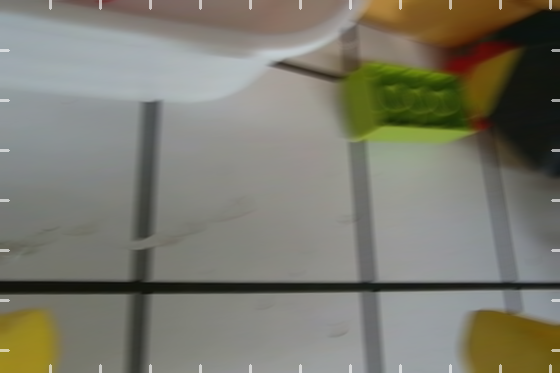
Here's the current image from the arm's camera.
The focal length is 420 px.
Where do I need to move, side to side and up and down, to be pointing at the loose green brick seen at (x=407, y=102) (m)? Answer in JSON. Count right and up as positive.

{"right_m": 0.071, "up_m": 0.018}

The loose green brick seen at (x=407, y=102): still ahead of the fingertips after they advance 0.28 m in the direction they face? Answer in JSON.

{"value": false}

